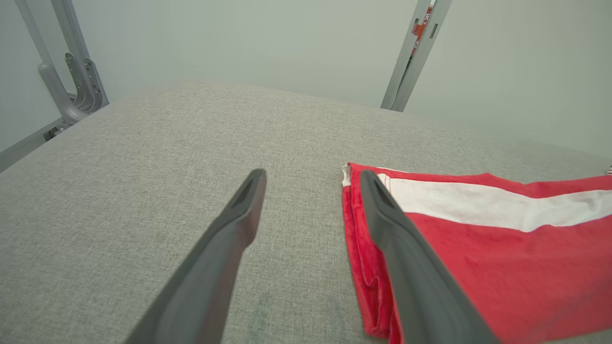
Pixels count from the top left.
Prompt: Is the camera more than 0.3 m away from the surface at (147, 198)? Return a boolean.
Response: false

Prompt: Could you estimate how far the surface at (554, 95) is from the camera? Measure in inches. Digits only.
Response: 25.6

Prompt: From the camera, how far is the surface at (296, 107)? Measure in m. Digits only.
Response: 0.372

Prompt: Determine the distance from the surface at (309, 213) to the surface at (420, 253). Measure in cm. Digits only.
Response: 14.6

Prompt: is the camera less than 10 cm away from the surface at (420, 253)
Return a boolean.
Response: true

